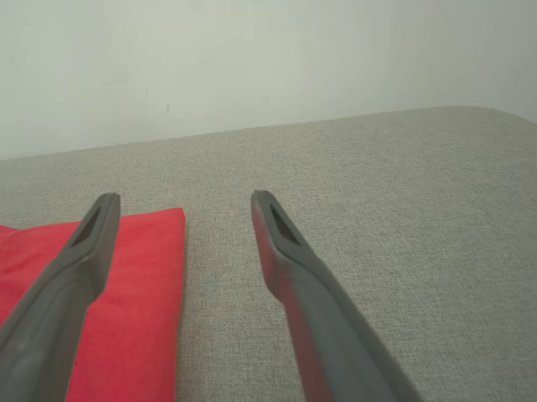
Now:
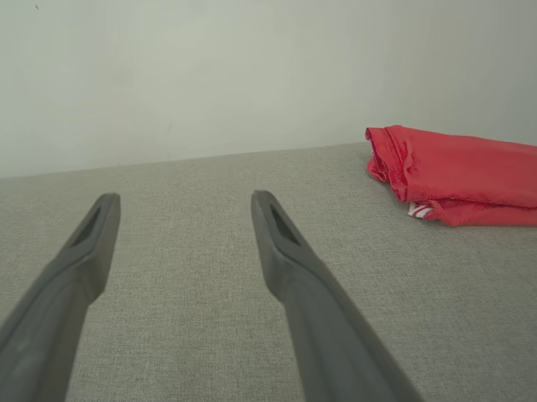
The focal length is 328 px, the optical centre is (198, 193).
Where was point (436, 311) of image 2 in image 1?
[444, 269]
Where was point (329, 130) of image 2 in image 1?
[331, 106]
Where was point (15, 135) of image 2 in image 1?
[11, 117]
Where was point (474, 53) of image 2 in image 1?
[478, 22]
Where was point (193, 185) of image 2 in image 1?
[192, 159]
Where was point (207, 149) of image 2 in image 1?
[206, 128]
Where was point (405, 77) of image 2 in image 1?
[407, 49]
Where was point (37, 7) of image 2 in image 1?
out of view
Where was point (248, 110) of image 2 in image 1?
[247, 87]
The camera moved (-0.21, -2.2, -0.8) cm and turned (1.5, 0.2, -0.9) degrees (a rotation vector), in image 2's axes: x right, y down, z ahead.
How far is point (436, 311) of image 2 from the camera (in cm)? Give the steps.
Same point in image 1: (444, 269)
Lens distortion: small
Corrected for the turn = (444, 269) rotated by (-1.5, -0.2, 0.9) degrees = (443, 282)
Disparity in y = 282 - 311 = -29 px
Pixels from centre = 282 - 193 = 89 px
Depth = (focal length * move down - pixels from centre * move ahead) / disparity = (328 * (-2.2) - 89 * (-0.8)) / (-29) = (-721.6 - (-71.2)) / (-29) = -650.4 / (-29) = 22.4 cm
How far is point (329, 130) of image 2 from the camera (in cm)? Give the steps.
Same point in image 1: (331, 106)
Lens distortion: small
Corrected for the turn = (331, 106) rotated by (-1.5, -0.2, 0.9) degrees = (330, 117)
Disparity in y = 117 - 130 = -13 px
Pixels from centre = 117 - 193 = -76 px
Depth = (focal length * move down - pixels from centre * move ahead) / disparity = (328 * (-2.2) - (-76) * (-0.8)) / (-13) = (-721.6 - 60.8) / (-13) = -782.4 / (-13) = 60.2 cm
